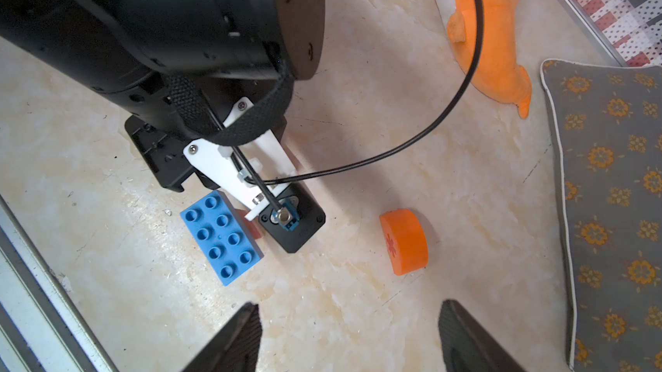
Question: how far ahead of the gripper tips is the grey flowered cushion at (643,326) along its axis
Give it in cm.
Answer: 12.4

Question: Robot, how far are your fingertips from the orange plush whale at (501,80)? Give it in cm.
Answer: 32.8

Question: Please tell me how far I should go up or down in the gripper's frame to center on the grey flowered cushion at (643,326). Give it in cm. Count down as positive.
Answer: 17.3

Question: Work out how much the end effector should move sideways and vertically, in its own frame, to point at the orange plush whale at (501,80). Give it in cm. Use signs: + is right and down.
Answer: 18.3, -4.4

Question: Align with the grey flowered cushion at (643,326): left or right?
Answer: right

